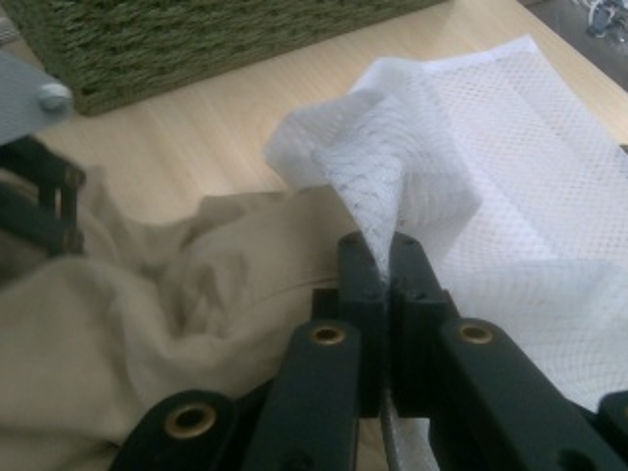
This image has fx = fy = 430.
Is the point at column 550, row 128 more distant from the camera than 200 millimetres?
Yes
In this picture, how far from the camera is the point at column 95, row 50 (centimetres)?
The depth is 23.8 centimetres.
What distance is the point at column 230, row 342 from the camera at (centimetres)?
16.4 centimetres.
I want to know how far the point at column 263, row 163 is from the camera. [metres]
Looks like 0.273 metres.
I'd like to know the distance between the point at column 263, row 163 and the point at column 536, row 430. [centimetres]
Approximately 24.2 centimetres.
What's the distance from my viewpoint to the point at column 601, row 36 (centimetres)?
Approximately 177.3 centimetres.
